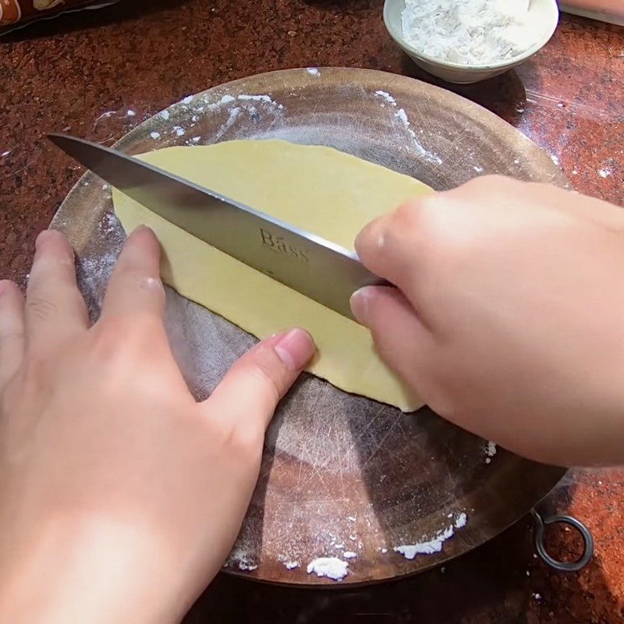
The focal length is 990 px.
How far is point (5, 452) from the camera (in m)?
0.450
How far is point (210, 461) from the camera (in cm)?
44.7
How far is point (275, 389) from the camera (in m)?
0.487
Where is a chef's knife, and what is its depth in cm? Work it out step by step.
Pixel: (232, 228)
Edges: (50, 136), (384, 284)
Apparent span = √((384 - 50)² + (284 - 136)²) = 365 px
Actual span ≈ 19.0 cm
Depth = focal length · actual span / apparent span = 990 · 19.0 / 365 = 51.5 cm
